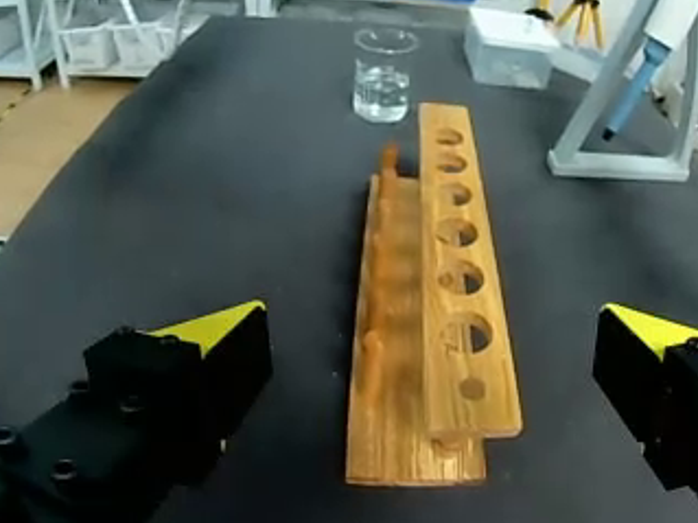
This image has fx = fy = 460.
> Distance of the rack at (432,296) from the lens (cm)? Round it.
20cm.
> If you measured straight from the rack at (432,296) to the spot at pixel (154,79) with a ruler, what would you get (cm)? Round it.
49cm.
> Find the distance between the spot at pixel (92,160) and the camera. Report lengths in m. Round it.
0.40m.
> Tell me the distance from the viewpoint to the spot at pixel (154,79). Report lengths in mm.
519mm.
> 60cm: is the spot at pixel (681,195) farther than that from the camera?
No.
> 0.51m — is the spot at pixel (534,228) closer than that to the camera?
Yes.
